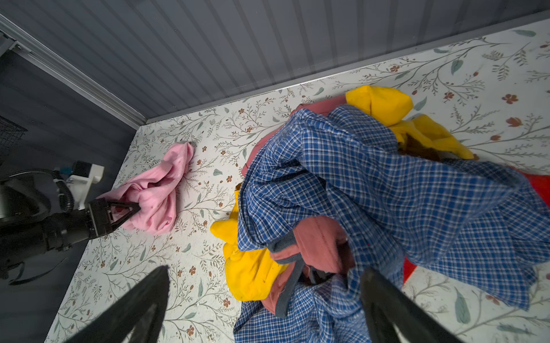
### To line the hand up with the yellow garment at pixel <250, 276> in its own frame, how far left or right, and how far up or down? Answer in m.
0.016 left; 0.140 down

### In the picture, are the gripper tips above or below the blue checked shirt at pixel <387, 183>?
below

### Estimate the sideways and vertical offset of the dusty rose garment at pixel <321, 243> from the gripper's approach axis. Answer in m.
0.056 right; 0.056 down

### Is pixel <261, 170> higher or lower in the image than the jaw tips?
higher

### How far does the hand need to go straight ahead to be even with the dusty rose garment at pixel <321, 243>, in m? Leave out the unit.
0.070

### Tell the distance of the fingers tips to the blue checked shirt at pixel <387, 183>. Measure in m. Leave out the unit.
0.117

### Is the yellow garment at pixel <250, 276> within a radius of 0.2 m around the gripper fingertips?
yes

